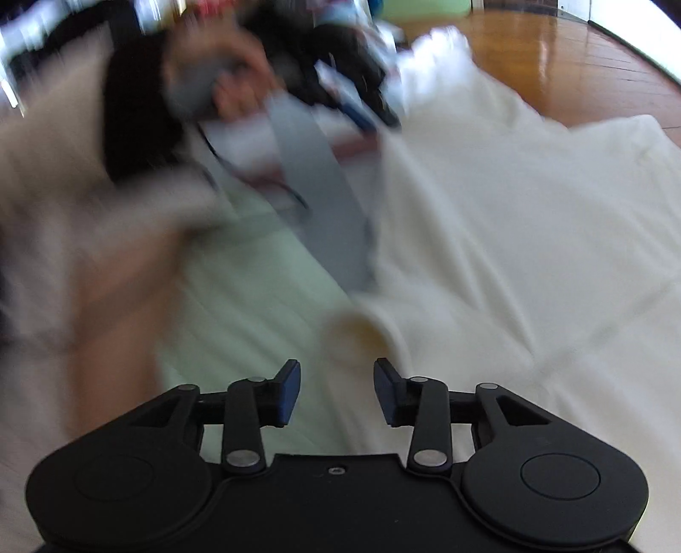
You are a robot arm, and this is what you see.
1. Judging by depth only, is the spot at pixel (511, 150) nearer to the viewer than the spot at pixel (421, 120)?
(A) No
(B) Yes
B
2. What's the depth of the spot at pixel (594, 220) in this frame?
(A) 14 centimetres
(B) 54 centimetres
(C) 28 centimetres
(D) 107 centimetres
C
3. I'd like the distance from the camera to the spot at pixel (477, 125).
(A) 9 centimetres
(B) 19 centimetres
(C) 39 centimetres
C
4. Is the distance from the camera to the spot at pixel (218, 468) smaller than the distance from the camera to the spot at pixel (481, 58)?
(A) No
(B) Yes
B
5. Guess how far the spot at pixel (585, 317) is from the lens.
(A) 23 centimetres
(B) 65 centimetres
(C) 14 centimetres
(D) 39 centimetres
A
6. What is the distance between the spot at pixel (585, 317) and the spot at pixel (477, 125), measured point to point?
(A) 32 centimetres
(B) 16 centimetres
A
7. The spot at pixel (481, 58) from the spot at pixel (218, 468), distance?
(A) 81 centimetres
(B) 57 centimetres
A
